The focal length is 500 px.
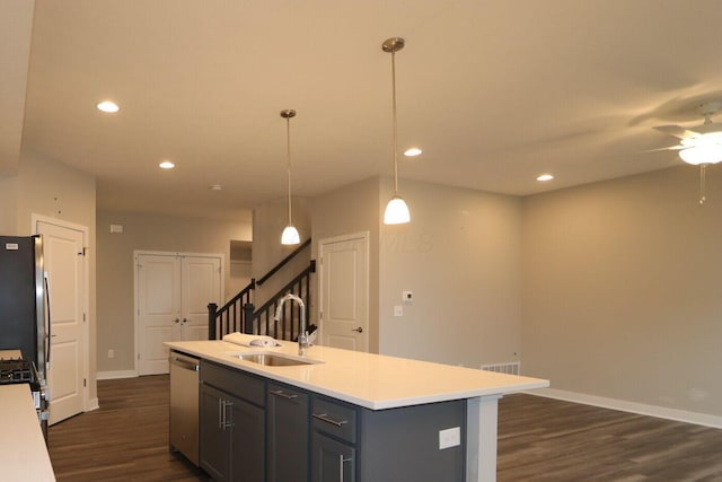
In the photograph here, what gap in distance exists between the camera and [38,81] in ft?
10.3

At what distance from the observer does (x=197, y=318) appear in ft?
29.4

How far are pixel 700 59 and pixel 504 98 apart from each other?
3.74 feet

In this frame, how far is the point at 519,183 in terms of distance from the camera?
20.5ft

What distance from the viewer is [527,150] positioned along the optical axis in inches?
189

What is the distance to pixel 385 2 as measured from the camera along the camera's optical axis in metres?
2.33

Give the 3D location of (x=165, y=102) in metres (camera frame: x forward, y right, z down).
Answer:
(3.53, -1.39, -0.98)

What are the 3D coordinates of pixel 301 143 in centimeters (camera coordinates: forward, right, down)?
(458, -54, -89)

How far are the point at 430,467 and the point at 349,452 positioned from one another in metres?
0.40

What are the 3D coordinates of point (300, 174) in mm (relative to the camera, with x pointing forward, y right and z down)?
(5738, -694, -765)

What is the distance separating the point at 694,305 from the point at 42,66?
20.0 ft

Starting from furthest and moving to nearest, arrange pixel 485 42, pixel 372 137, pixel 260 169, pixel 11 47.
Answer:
pixel 260 169
pixel 372 137
pixel 485 42
pixel 11 47

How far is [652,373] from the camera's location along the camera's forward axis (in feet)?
18.1

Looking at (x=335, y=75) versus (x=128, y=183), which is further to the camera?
(x=128, y=183)

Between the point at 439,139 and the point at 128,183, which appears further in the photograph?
the point at 128,183

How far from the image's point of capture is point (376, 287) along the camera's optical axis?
570cm

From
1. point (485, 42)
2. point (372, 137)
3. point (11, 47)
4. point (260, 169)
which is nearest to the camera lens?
point (11, 47)

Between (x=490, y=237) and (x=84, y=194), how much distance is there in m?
5.02

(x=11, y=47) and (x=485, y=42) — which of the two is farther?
(x=485, y=42)

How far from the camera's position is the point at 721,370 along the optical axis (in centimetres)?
500

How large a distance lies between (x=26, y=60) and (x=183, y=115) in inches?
61.4

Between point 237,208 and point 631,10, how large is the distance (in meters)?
6.63

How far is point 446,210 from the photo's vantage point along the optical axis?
6.31 meters
